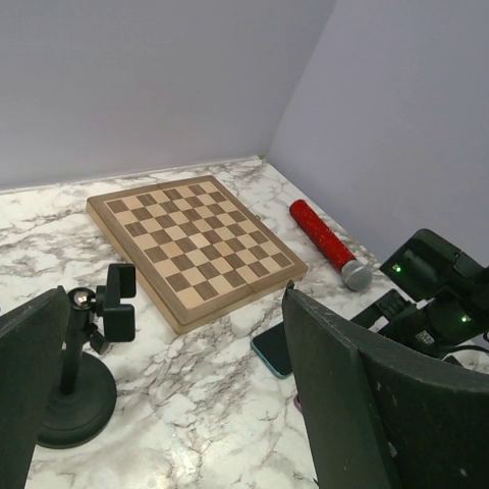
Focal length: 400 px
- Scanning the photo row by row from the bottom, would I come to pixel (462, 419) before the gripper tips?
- yes
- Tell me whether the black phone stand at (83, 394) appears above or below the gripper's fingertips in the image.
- below
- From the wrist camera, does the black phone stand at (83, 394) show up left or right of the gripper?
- left
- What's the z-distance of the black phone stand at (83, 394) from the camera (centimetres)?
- 44.1 cm
